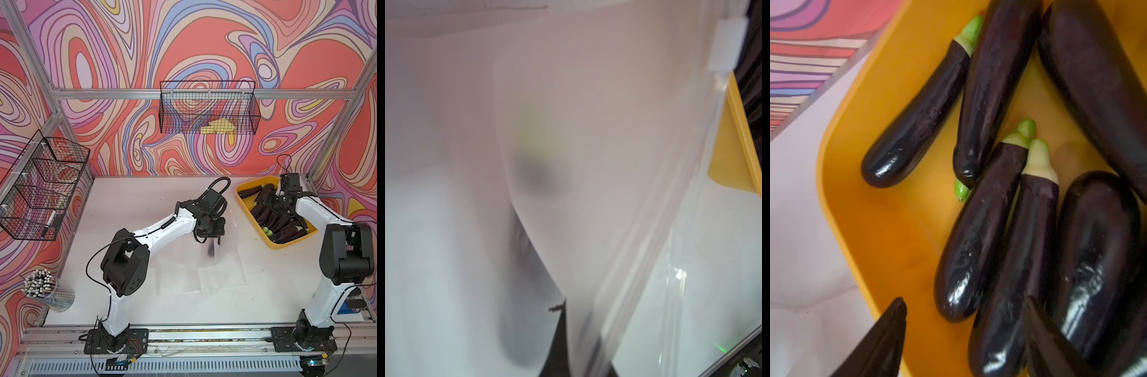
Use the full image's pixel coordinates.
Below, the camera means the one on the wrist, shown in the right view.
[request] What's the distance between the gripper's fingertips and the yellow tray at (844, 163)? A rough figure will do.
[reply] I'd put it at 16 centimeters.
